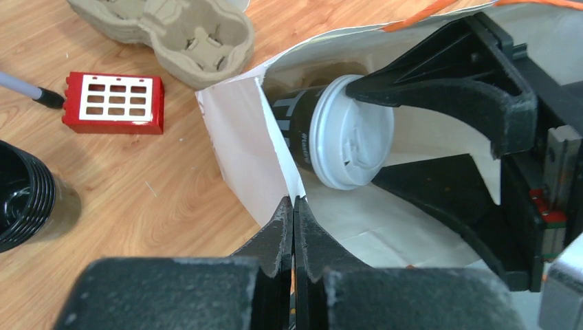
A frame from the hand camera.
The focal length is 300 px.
Input: Which has the larger distance to the camera, point (486, 245) or point (538, 189)? Answer in a sentence.
Output: Of point (486, 245) and point (538, 189), the one sitting further away is point (486, 245).
Input: Estimate how far point (486, 245) lies from point (559, 210) in the physical scene. (Unit: inches) Answer in a sentence.
Output: The 3D distance between point (559, 210) and point (486, 245) comes to 1.9 inches.
Input: Depth reading at point (465, 46) in inches? Answer in a sentence.
Output: From where the picture was taken, point (465, 46) is about 6.1 inches away.
Input: Can you tell how much farther the camera is from point (375, 127) than from point (496, 137) in inches? Answer in a sentence.
Output: Point (375, 127) is more remote from the camera than point (496, 137) by 4.7 inches.
Input: What's the camera depth reading for point (559, 210) in inches? Answer in a sentence.
Output: From the viewpoint of this photo, point (559, 210) is 5.0 inches away.
Input: depth of point (478, 70)
(Unit: inches) Answer in a sentence.
Output: Seen from the camera, point (478, 70) lies at a depth of 5.7 inches.
